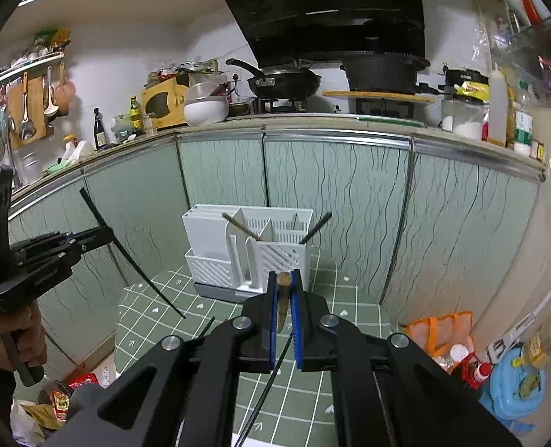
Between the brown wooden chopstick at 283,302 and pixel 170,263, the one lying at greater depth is pixel 170,263.
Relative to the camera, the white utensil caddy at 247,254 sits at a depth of 38.1 cm.
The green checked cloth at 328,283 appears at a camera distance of 48.8 cm.
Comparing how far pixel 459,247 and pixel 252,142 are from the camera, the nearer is pixel 459,247.
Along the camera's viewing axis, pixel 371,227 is 64.2 cm out.
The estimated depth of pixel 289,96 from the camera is 84.0 cm.
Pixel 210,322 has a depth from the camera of 40.2 cm.
